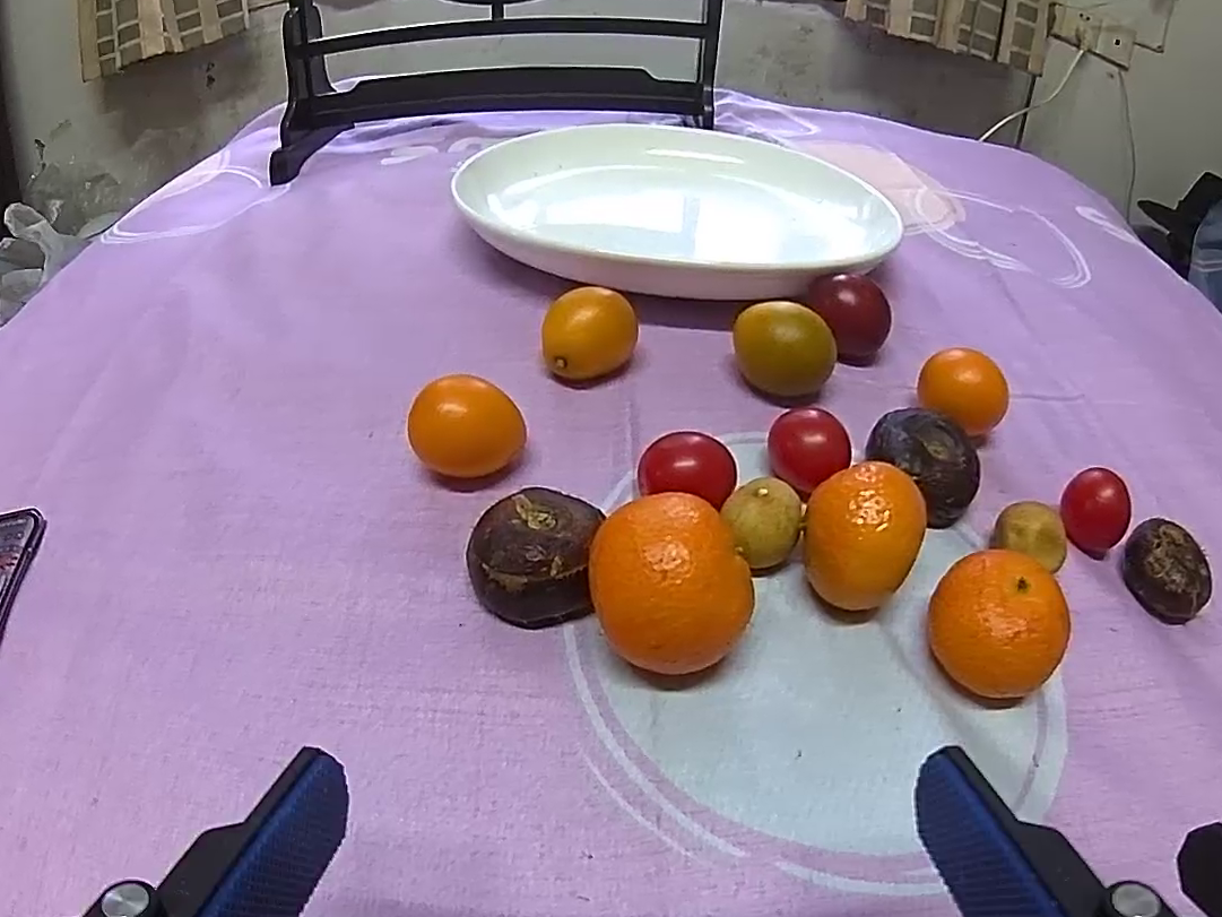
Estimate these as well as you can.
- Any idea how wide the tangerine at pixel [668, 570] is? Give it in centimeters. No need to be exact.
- roughly 4 centimeters
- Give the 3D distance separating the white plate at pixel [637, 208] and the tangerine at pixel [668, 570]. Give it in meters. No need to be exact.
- roughly 0.31 meters
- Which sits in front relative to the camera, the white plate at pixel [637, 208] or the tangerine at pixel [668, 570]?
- the tangerine
